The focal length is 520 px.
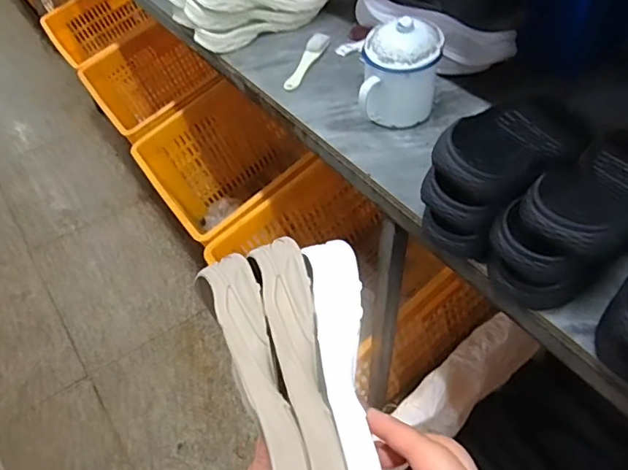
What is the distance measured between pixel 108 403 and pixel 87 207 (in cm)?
86.5

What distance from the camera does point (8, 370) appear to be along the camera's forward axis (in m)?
1.60

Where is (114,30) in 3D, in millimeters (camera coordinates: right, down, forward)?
(-865, -887, 2274)

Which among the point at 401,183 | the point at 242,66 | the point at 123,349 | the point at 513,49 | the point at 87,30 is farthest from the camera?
the point at 87,30

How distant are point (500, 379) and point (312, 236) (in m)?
0.63

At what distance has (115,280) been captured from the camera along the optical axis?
178.6 cm

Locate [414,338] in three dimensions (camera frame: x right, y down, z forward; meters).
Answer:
(0.221, 0.229, 1.157)

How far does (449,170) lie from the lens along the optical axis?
0.52 m

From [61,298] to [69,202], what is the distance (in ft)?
1.60

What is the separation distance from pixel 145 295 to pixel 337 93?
115.2cm

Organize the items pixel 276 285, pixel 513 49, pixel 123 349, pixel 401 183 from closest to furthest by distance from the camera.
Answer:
pixel 276 285
pixel 401 183
pixel 513 49
pixel 123 349

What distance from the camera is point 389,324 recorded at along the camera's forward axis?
874 mm

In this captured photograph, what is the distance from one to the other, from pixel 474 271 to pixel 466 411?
20.07 inches

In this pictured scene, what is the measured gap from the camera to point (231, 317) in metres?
0.34

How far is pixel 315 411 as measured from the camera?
0.29 metres

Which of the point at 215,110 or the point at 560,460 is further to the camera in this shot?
the point at 215,110

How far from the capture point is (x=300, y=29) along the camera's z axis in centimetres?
97.0

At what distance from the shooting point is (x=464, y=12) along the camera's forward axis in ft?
2.58

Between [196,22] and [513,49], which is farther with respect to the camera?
[196,22]

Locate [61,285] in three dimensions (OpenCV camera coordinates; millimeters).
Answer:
(-865, 174, 1800)

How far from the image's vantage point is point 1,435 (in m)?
1.45

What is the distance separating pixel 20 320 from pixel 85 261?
279 mm

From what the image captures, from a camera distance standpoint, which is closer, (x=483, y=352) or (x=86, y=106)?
(x=483, y=352)
